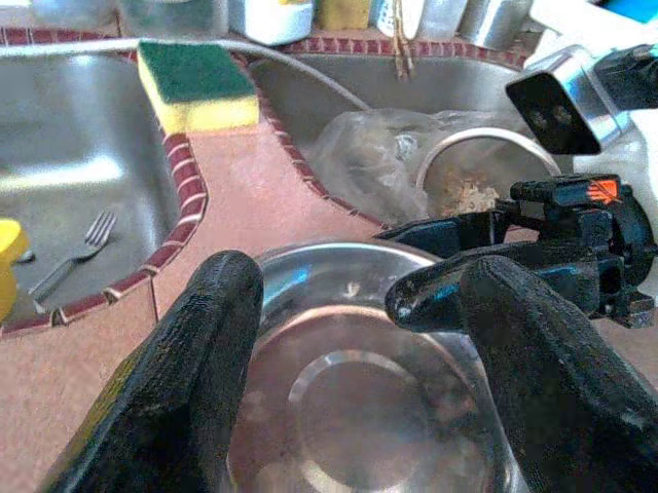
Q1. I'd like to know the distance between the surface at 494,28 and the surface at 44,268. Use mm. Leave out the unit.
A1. 593

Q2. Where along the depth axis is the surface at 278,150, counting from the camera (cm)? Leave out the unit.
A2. 28.6

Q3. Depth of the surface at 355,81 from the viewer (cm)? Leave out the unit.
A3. 50.0

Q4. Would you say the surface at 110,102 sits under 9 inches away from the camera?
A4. no

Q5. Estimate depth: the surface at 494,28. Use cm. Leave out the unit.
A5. 54.9

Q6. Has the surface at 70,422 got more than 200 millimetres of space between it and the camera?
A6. no

